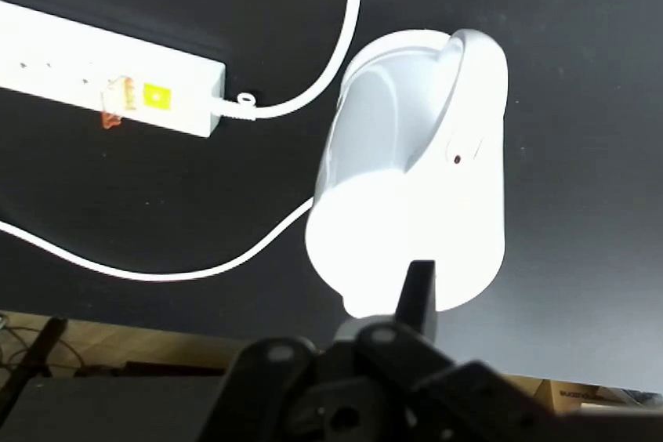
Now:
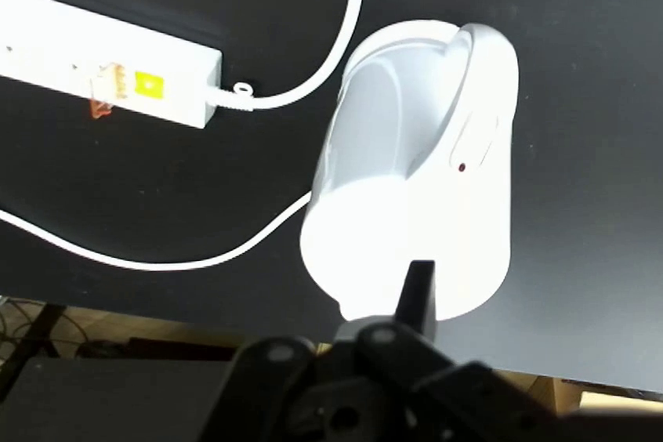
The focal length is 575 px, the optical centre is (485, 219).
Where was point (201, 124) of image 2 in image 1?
[206, 133]
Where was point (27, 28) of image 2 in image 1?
[39, 45]
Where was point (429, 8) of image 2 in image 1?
[422, 18]
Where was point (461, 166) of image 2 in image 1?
[456, 158]
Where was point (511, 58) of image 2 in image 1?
[501, 59]
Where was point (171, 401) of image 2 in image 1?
[172, 417]
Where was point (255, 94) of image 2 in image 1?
[258, 104]
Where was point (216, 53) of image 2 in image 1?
[220, 66]
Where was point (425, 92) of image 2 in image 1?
[419, 96]
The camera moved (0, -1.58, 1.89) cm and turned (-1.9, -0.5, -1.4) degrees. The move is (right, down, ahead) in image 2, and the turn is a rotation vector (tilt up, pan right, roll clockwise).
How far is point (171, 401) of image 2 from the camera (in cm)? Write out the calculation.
Match in image 1: (172, 417)
Lens distortion: small
Corrected for the turn = (172, 417) rotated by (1.9, 0.5, 1.4) degrees = (177, 388)
Shift in y = 388 - 401 = -13 px
Pixels from centre = 388 - 219 = 169 px
Depth = (focal length · move down - pixels from centre · move ahead) / shift = (575 · (-1.58) - 169 · 1.89) / (-13) = (-908.5 - 319.41) / (-13) = -1227.91 / (-13) = 94.5 cm
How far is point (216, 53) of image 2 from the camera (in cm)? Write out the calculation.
Match in image 1: (220, 66)
Lens distortion: small
Corrected for the turn = (220, 66) rotated by (1.9, 0.5, 1.4) degrees = (228, 40)
Shift in y = 40 - 53 = -13 px
Pixels from centre = 40 - 219 = -179 px
Depth = (focal length · move down - pixels from centre · move ahead) / shift = (575 · (-1.58) - (-179) · 1.89) / (-13) = (-908.5 - (-338.31)) / (-13) = -570.19 / (-13) = 43.9 cm
